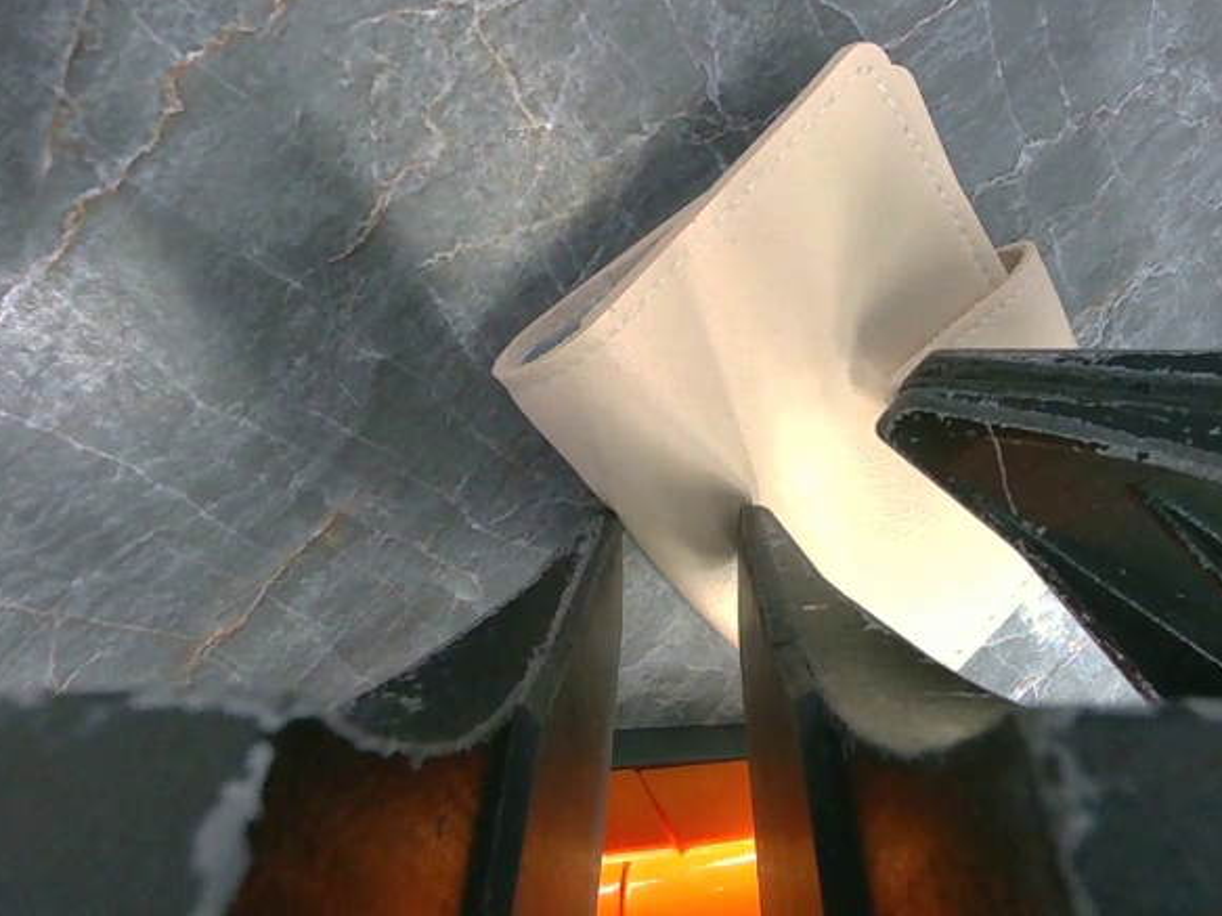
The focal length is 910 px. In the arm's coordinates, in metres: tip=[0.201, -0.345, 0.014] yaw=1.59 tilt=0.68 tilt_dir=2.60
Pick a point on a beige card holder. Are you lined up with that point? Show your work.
Beige card holder: pixel (707, 372)
Spot straight below the gripper: (675, 529)
Error right in the image ≈ 0.001 m
Error up in the image ≈ 0.030 m
Image right, in the arm's axes = (cos(yaw), sin(yaw)) = (cos(1.59), sin(1.59)) = (-0.019, 1.000)
Image up, in the arm's axes = (-sin(yaw), cos(yaw)) = (-1.000, -0.019)
Move = error right × image right + error up × image up = 0.001 × (-0.019, 1.000) + 0.030 × (-1.000, -0.019) = (-0.030, 0.000) m
Target = tip + move = (0.201, -0.345) + (-0.030, 0.000) = (0.171, -0.345) m
Distance to move = √((-0.030)² + 0.000²) = 0.030 m
Lined up (within 0.02 m)? 0.030 ≥ 0.02, so no
